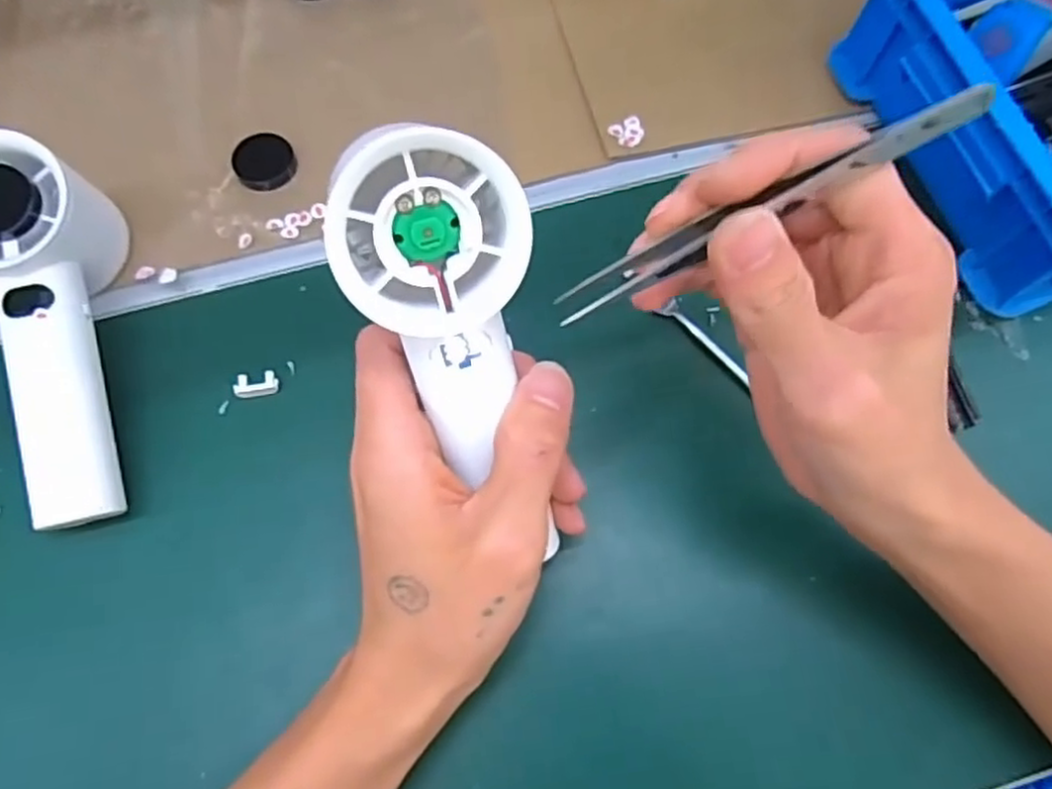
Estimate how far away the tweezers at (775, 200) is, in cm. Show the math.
Edges: (559, 322), (994, 95)
Physical size across the line of sight ≈ 13.9 cm
Size in pixels = √((994 - 559)² + (322 - 95)²) = 491 px
Focal length ≈ 720 px
Depth = focal length · physical size / size in pixels = 720 · 13.9 / 491 = 20.4 cm
